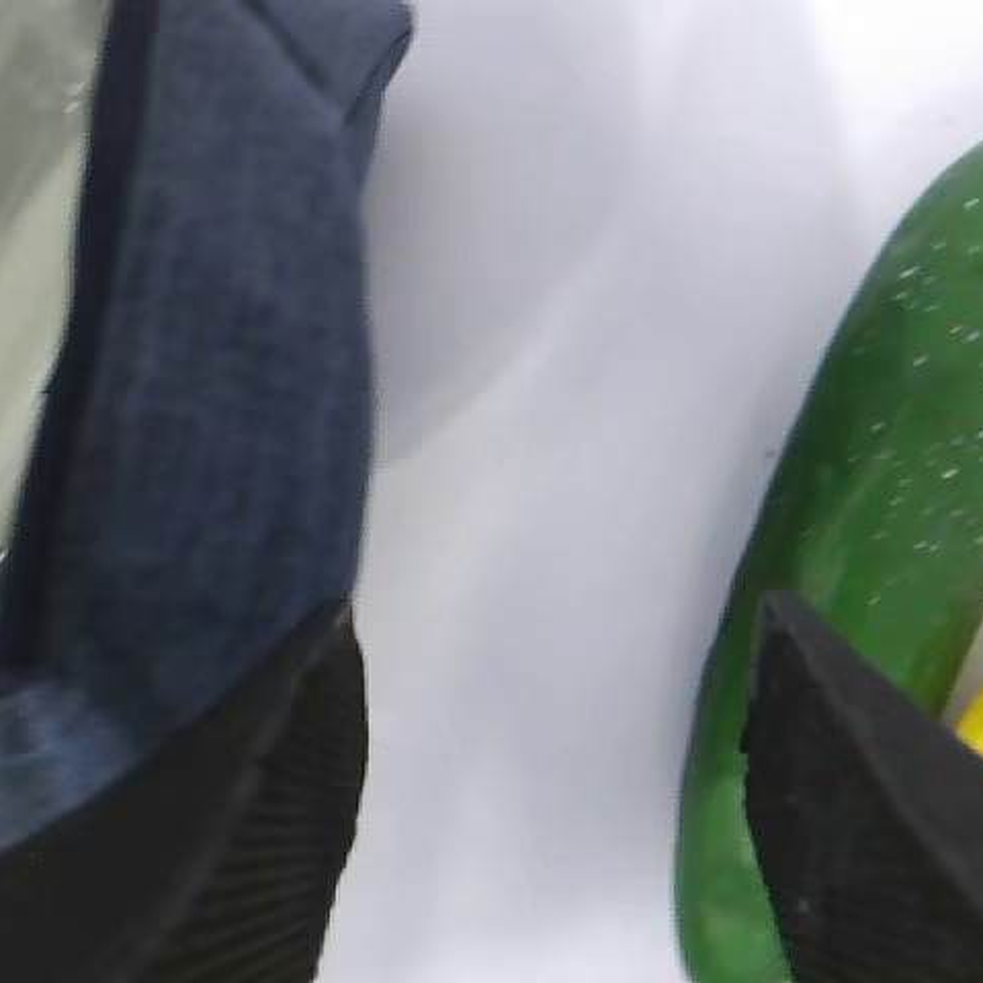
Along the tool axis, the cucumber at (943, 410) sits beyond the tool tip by 5 cm.
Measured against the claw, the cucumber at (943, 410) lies right.
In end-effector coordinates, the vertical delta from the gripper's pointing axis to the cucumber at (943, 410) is 1 cm up.
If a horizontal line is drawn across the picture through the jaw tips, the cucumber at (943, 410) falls above it.
